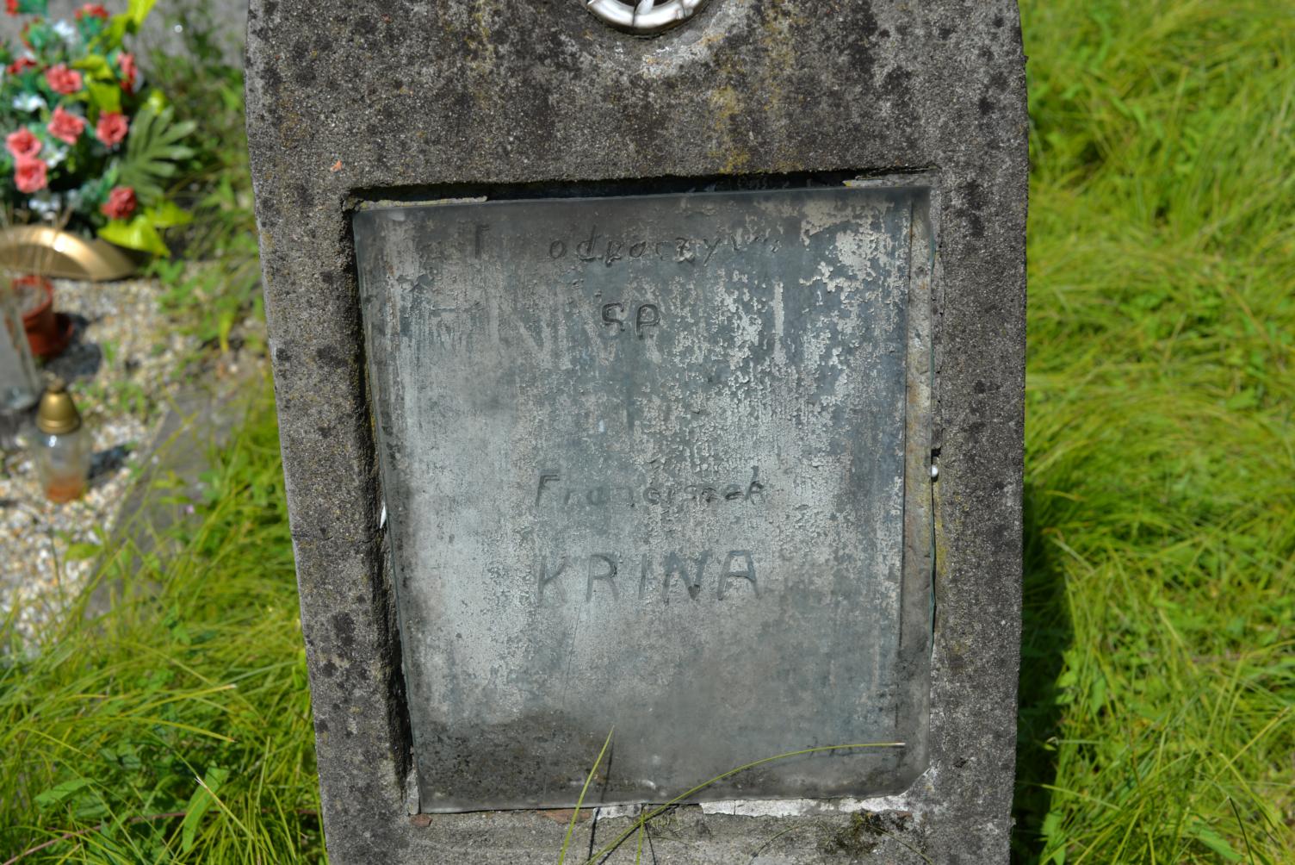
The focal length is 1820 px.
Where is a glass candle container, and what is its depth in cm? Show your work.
Location: (61, 445)
Edges: (56, 378), (66, 500)
Size in the image = √((66 − 56)² + (500 − 378)²) = 122 px
Real size ≈ 12.3 cm
Depth = focal length × real size ÷ size in the image = 1820 × 12.3 ÷ 122 = 183.5 cm
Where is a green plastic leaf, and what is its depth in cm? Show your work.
Location: (153, 152)
Edges: (136, 197), (170, 109)
Size in the image = √((170 − 136)² + (197 − 109)²) = 94 px
Real size ≈ 11.2 cm
Depth = focal length × real size ÷ size in the image = 1820 × 11.2 ÷ 94 = 216.9 cm
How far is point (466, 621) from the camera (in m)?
1.223
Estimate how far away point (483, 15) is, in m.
1.106
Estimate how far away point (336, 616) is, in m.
1.205
